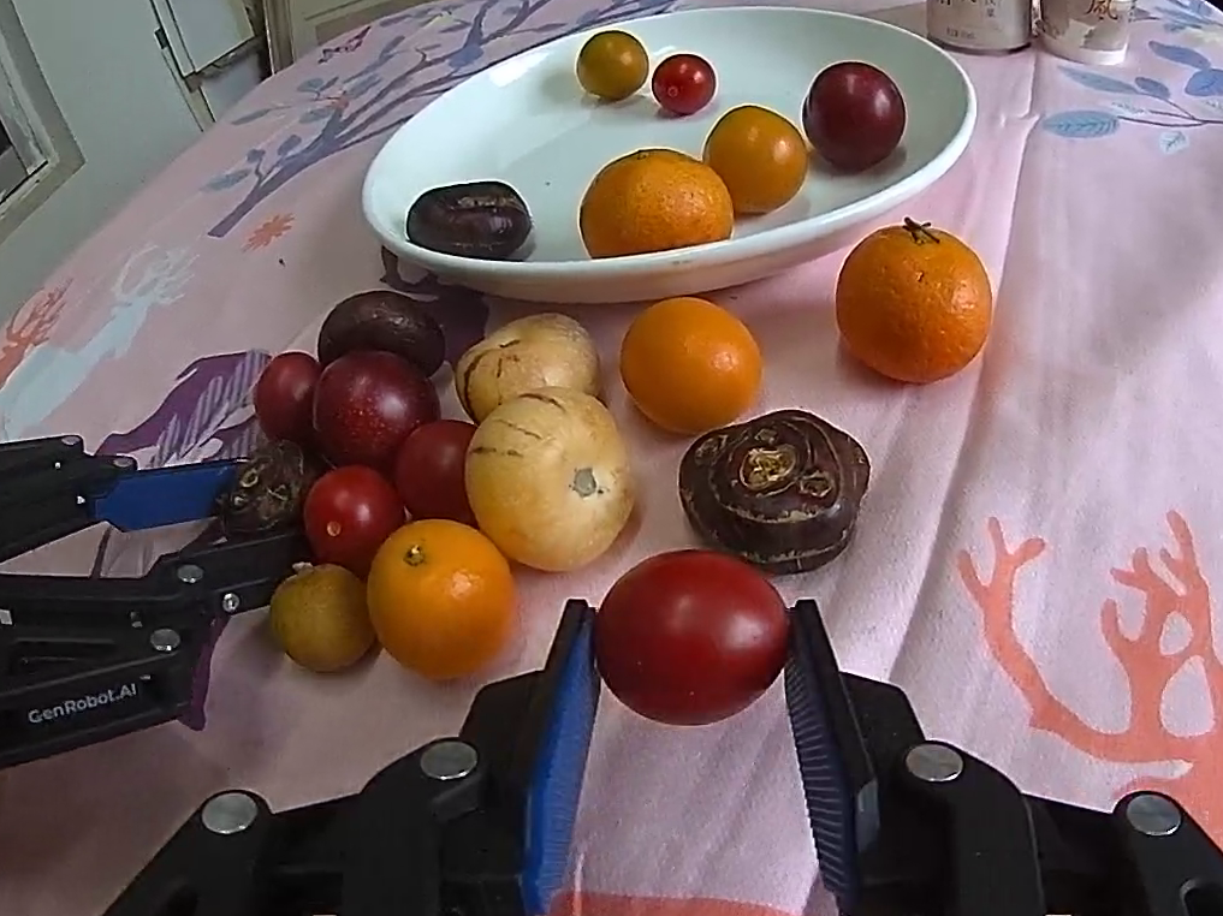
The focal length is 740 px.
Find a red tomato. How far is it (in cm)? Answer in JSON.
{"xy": [693, 636], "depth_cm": 10.7}
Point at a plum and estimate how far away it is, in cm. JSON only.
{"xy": [853, 113], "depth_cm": 25.0}
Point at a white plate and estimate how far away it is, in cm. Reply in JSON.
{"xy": [474, 147], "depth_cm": 33.3}
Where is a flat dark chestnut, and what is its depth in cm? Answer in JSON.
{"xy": [470, 219], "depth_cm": 24.8}
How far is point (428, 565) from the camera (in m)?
0.149
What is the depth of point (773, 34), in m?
0.353
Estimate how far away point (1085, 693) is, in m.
0.137
